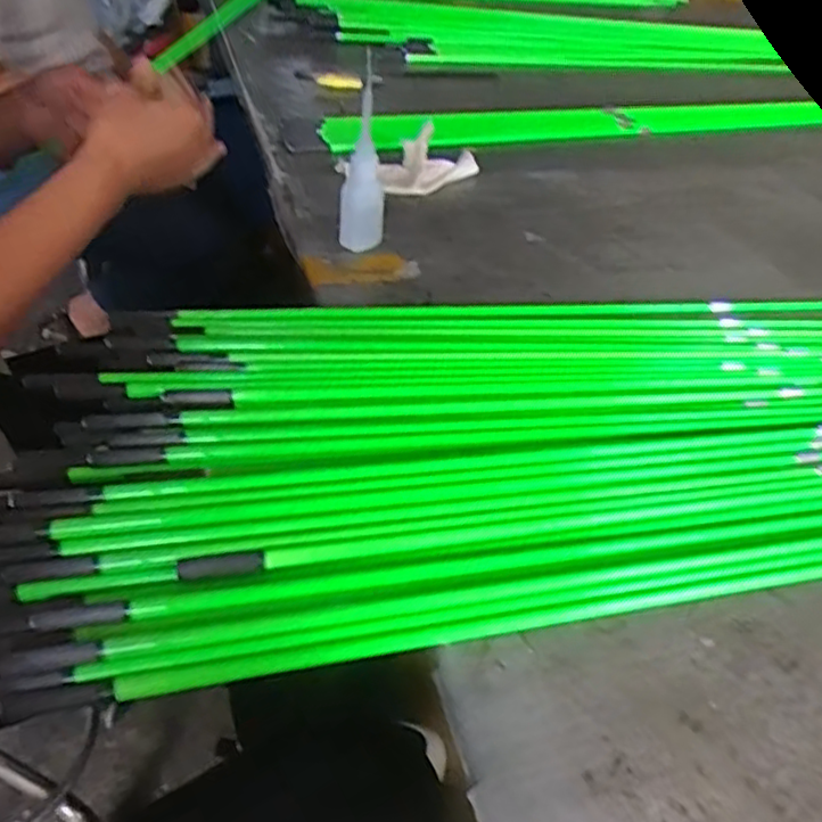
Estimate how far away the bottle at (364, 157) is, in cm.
57.0
